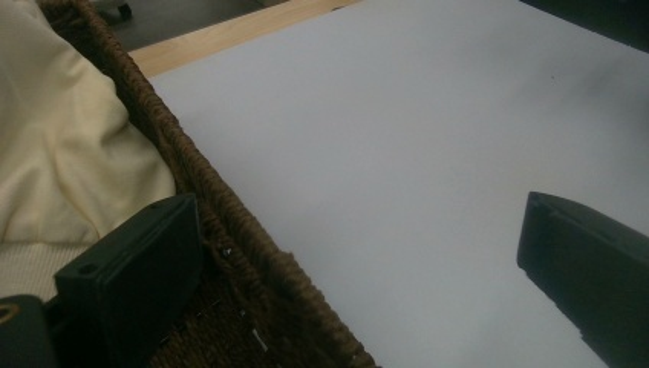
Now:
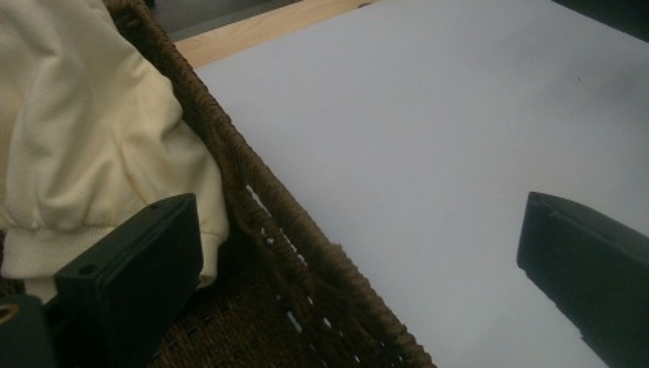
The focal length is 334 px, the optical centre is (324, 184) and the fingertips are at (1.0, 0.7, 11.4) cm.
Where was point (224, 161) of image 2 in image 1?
[174, 166]
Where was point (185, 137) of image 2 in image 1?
[134, 141]
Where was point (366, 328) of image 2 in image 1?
[322, 348]
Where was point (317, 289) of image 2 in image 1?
[272, 303]
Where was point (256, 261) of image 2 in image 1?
[219, 274]
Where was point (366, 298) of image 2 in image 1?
[317, 313]
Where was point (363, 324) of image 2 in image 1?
[318, 343]
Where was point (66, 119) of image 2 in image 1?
out of view
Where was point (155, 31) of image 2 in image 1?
[98, 28]
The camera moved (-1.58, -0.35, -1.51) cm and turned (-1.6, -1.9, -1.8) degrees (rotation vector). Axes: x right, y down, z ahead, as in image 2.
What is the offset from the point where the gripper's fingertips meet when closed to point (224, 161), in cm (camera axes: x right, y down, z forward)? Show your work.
Same point in image 1: (174, 166)
Lens distortion: small
Without the rotation = (174, 166) rotated by (1.6, 1.9, 1.8) degrees = (188, 152)
Shift in x = 188 − 224 = -36 px
Pixels from centre = 188 − 324 = -136 px
Depth = (focal length × move right − pixels from centre × move ahead) / shift = (334 × (-1.58) − (-136) × (-1.51)) / (-36) = (-527.72 − 205.36) / (-36) = -733.08 / (-36) = 20.4 cm
Right of the camera = (x − centre x) × depth / focal length = (224 − 324) × 20.4 / 334 = -6.1 cm
Down from the camera = (y − centre y) × depth / focal length = (161 − 184) × 20.4 / 334 = -1.4 cm
Offset = (right, down, depth) − fingertips = (-6.1, -1.4, 20.4) − (1.0, 0.7, 11.4) = (-7.1, -2.1, 9.0) cm
Between the fingers? no
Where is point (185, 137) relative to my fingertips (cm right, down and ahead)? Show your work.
Same point in image 1: (134, 141)
Lens distortion: small
Without the rotation = (134, 141) rotated by (1.6, 1.9, 1.8) degrees = (149, 127)
Shift in x = 149 − 185 = -36 px
Pixels from centre = 149 − 324 = -175 px
Depth = (focal length × move right − pixels from centre × move ahead) / shift = (334 × (-1.58) − (-175) × (-1.51)) / (-36) = (-527.72 − 264.25) / (-36) = -791.97 / (-36) = 22.0 cm
Right of the camera = (x − centre x) × depth / focal length = (185 − 324) × 22.0 / 334 = -9.2 cm
Down from the camera = (y − centre y) × depth / focal length = (137 − 184) × 22.0 / 334 = -3.1 cm
Offset = (right, down, depth) − fingertips = (-9.2, -3.1, 22.0) − (1.0, 0.7, 11.4) = (-10.2, -3.8, 10.6) cm
Between the fingers? no
